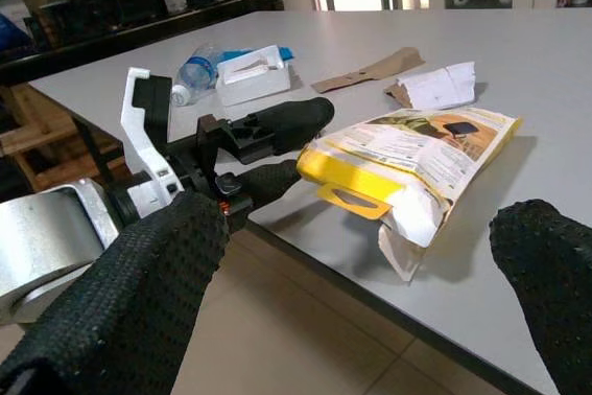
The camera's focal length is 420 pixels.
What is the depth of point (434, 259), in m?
0.259
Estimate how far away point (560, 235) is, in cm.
7.8
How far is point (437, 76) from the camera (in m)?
0.471
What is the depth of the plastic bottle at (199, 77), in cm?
66.0
